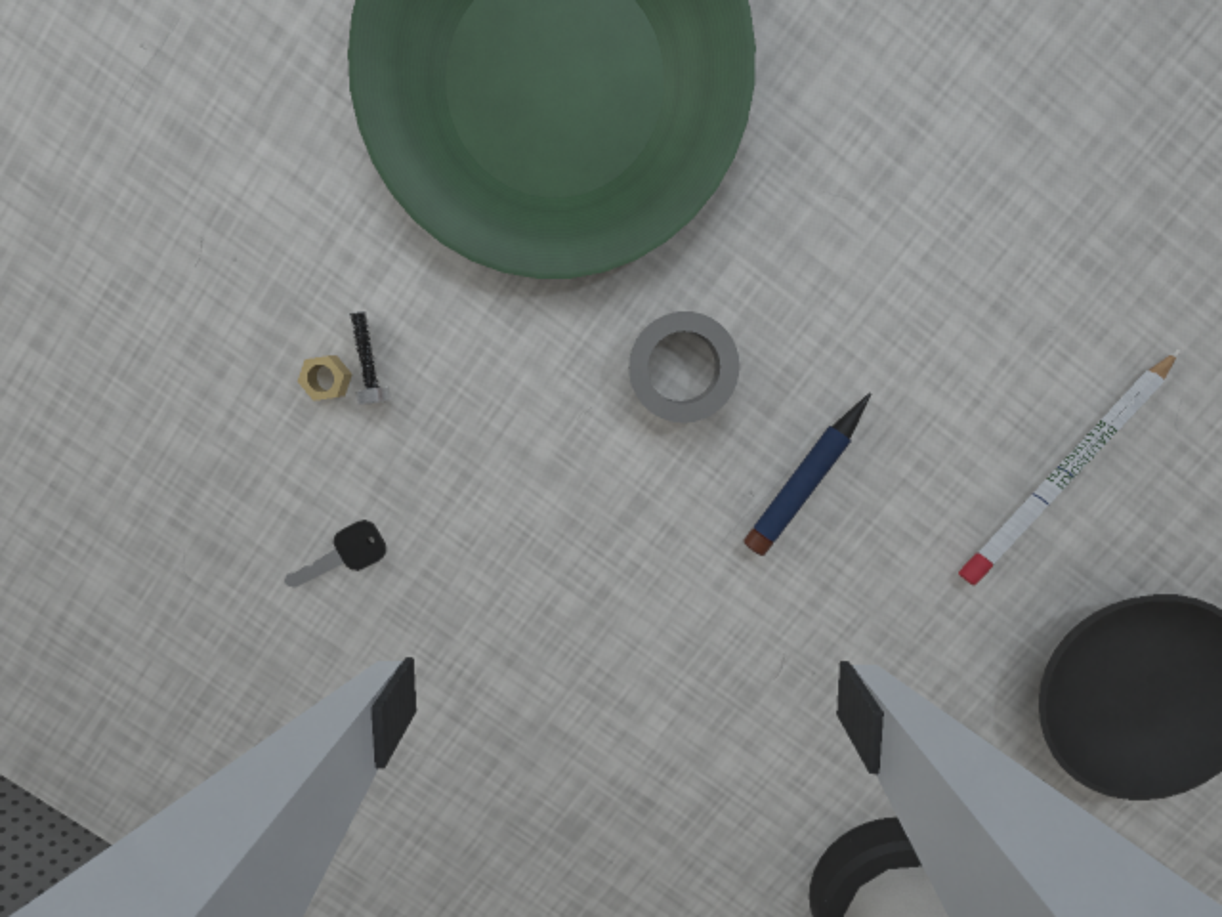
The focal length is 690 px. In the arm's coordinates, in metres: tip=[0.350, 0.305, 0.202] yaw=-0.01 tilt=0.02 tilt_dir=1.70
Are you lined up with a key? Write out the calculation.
Key: pixel (346, 553)
Spot straight below the gripper: (626, 478)
Offset right in the image ≈ -0.138 m
Offset up in the image ≈ -0.037 m
Image right, in the arm's axes = (cos(yaw), sin(yaw)) = (cos(-0.01), sin(-0.01)) = (1.000, -0.010)
Image up, in the arm's axes = (-sin(yaw), cos(yaw)) = (0.010, 1.000)
Move = offset right * image right + offset up * image up = -0.138 * (1.000, -0.010) + (-0.037) * (0.010, 1.000) = (-0.138, -0.036) m
New position = tip + move = (0.350, 0.305) + (-0.138, -0.036) = (0.212, 0.269) m
Length of the move = sqrt((-0.138)^2 + (-0.036)^2) = 0.143 m
Lined up (within 0.02 m)? 0.143 >= 0.02, so no
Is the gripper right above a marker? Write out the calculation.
Marker: pixel (804, 480)
Spot straight below the gripper: (626, 478)
Offset right in the image ≈ 0.082 m
Offset up in the image ≈ 0.001 m
Image right, in the arm's axes = (cos(yaw), sin(yaw)) = (cos(-0.01), sin(-0.01)) = (1.000, -0.010)
Image up, in the arm's axes = (-sin(yaw), cos(yaw)) = (0.010, 1.000)
Move = offset right * image right + offset up * image up = 0.082 * (1.000, -0.010) + 0.001 * (0.010, 1.000) = (0.082, 0.000) m
New position = tip + move = (0.350, 0.305) + (0.082, 0.000) = (0.432, 0.305) m
Length of the move = sqrt(0.082^2 + 0.000^2) = 0.082 m
Lined up (within 0.02 m)? 0.082 >= 0.02, so no
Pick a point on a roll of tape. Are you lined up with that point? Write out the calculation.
Roll of tape: pixel (720, 369)
Spot straight below the gripper: (626, 478)
Offset right in the image ≈ 0.041 m
Offset up in the image ≈ 0.052 m
Image right, in the arm's axes = (cos(yaw), sin(yaw)) = (cos(-0.01), sin(-0.01)) = (1.000, -0.010)
Image up, in the arm's axes = (-sin(yaw), cos(yaw)) = (0.010, 1.000)
Move = offset right * image right + offset up * image up = 0.041 * (1.000, -0.010) + 0.052 * (0.010, 1.000) = (0.042, 0.052) m
New position = tip + move = (0.350, 0.305) + (0.042, 0.052) = (0.392, 0.357) m
Length of the move = sqrt(0.042^2 + 0.052^2) = 0.067 m
Lined up (within 0.02 m)? 0.067 >= 0.02, so no
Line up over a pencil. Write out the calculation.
Pencil: pixel (1066, 470)
Spot straight below the gripper: (626, 478)
Offset right in the image ≈ 0.203 m
Offset up in the image ≈ 0.005 m
Image right, in the arm's axes = (cos(yaw), sin(yaw)) = (cos(-0.01), sin(-0.01)) = (1.000, -0.010)
Image up, in the arm's axes = (-sin(yaw), cos(yaw)) = (0.010, 1.000)
Move = offset right * image right + offset up * image up = 0.203 * (1.000, -0.010) + 0.005 * (0.010, 1.000) = (0.203, 0.003) m
New position = tip + move = (0.350, 0.305) + (0.203, 0.003) = (0.553, 0.308) m
Length of the move = sqrt(0.203^2 + 0.003^2) = 0.203 m
Lined up before moving (within 0.02 m)? 0.203 >= 0.02, so no
